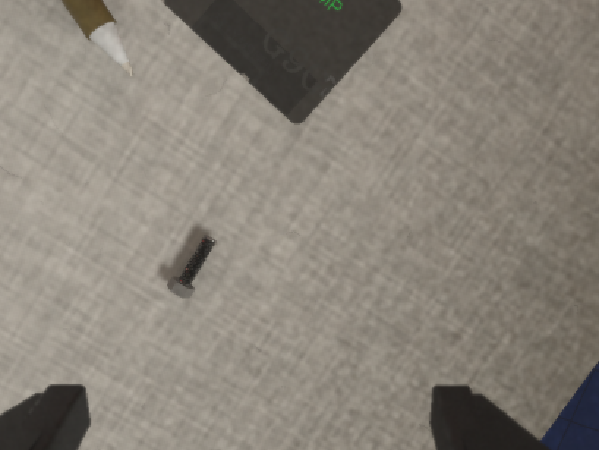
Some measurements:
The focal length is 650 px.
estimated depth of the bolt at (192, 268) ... 22 centimeters.
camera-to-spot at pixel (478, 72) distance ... 22 centimeters.
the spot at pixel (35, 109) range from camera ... 22 centimeters.
